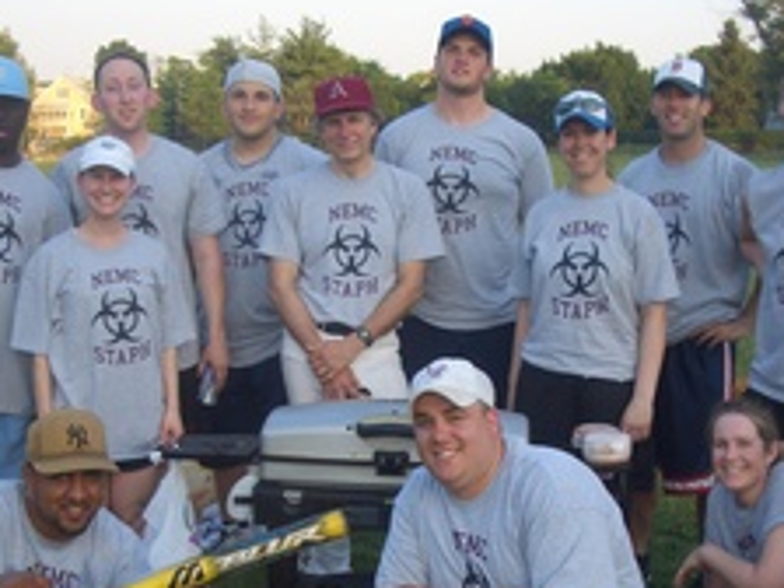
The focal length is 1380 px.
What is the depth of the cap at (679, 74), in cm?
456.4
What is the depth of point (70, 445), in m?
3.10
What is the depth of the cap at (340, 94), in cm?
382.0
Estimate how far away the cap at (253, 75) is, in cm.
413.7
